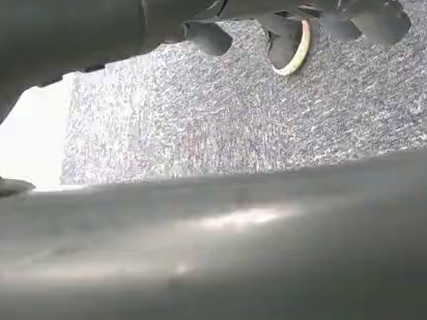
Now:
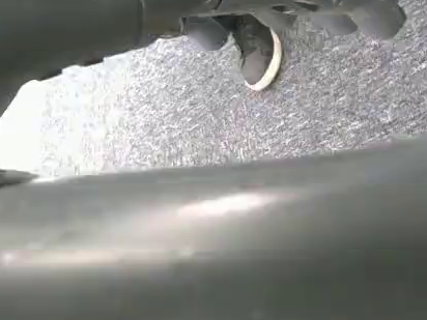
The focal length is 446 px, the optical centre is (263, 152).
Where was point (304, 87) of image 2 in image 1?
[332, 74]
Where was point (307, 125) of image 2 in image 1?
[333, 113]
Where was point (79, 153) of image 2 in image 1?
[105, 132]
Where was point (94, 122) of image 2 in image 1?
[121, 102]
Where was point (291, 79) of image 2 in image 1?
[319, 64]
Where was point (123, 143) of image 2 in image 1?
[149, 123]
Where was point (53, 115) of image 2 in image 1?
[81, 93]
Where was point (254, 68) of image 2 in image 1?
[281, 53]
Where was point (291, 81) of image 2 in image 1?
[319, 67]
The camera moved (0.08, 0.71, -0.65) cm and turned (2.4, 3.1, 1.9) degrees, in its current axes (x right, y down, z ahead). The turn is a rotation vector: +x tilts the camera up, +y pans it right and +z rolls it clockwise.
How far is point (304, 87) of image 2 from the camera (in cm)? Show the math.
Same point in image 1: (332, 74)
Lens distortion: small
Corrected for the turn = (332, 74) rotated by (-2.4, -3.1, -1.9) degrees = (305, 92)
Shift in y = 92 - 87 = 5 px, too small to triangulate
Estimated depth: about 62.5 cm
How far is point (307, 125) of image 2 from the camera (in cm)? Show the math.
Same point in image 1: (333, 113)
Lens distortion: small
Corrected for the turn = (333, 113) rotated by (-2.4, -3.1, -1.9) degrees = (307, 130)
Shift in y = 130 - 125 = 5 px, too small to triangulate
Estimated depth: about 59.8 cm
